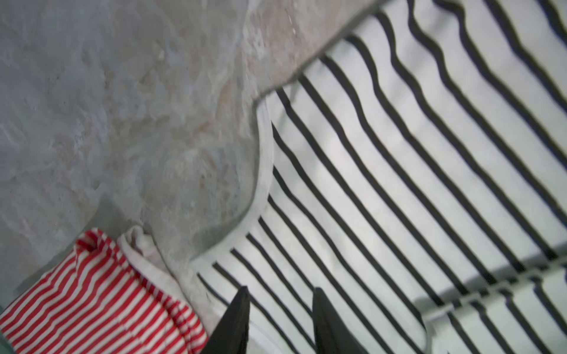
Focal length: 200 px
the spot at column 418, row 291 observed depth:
6.0 inches.
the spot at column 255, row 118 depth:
6.3 inches.
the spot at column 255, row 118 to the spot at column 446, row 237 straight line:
6.4 inches.
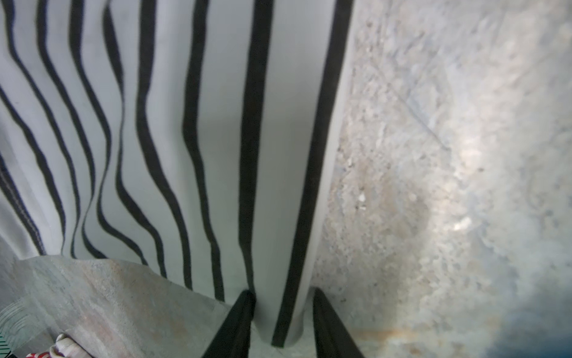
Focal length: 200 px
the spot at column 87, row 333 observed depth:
8.8 inches.
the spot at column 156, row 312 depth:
6.0 inches.
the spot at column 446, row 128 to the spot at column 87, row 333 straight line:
14.2 inches.
